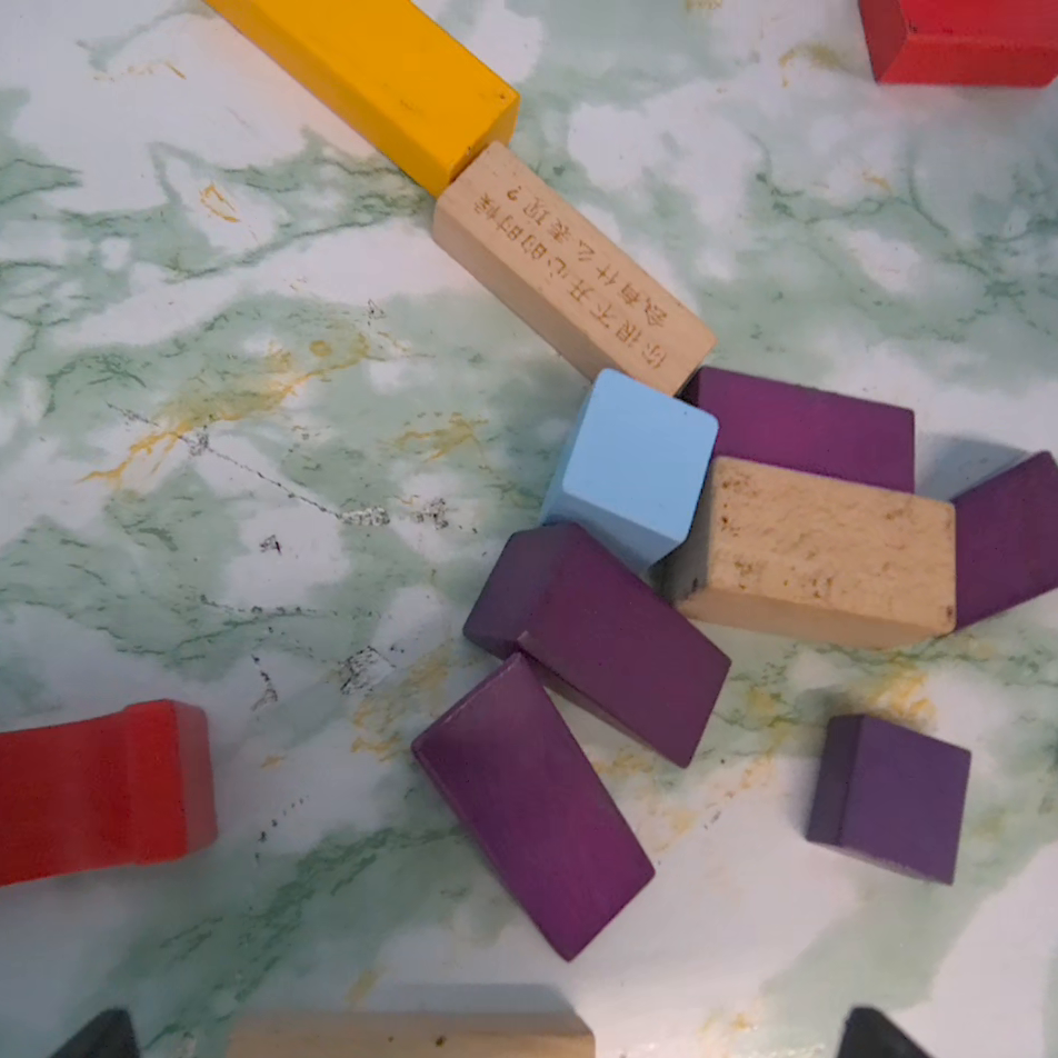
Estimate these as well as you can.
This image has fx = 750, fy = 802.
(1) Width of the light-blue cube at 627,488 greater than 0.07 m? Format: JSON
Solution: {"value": false}
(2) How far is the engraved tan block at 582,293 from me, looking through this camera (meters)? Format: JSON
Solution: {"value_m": 0.189}
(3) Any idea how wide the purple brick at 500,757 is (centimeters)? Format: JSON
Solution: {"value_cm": 3.0}
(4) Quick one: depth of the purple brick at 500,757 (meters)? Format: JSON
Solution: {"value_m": 0.160}
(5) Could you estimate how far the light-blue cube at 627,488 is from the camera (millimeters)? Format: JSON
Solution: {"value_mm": 165}
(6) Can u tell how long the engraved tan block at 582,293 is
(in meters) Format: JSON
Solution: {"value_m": 0.075}
